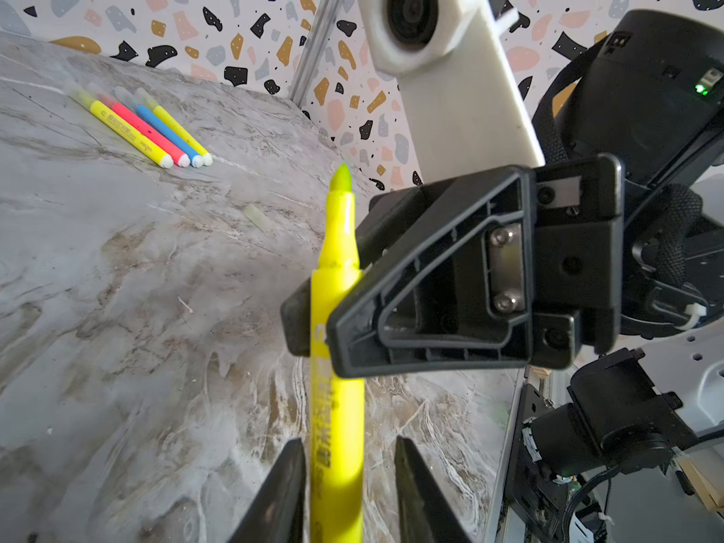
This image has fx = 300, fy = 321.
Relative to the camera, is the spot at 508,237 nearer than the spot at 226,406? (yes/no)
yes

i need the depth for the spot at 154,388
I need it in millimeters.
Approximately 201 mm.

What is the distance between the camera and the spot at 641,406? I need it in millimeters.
Close to 278 mm.

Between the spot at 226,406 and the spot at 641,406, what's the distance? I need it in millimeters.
Straight line: 357 mm.

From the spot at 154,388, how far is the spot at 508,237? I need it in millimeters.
Roughly 230 mm.

